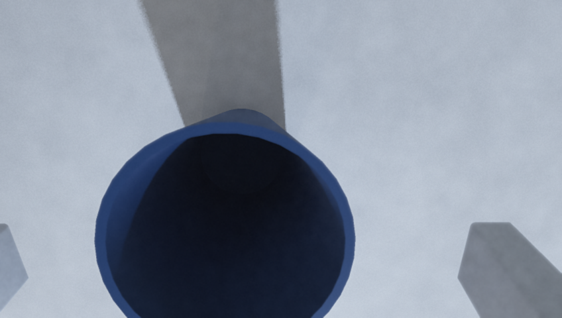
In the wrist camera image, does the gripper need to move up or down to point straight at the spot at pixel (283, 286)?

Down.

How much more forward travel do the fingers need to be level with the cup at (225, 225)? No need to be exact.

87 millimeters.

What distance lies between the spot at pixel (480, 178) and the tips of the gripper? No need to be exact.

198 millimeters.

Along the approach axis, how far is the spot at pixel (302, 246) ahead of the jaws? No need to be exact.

52 millimeters.

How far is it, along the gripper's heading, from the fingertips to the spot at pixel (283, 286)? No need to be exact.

38 millimeters.

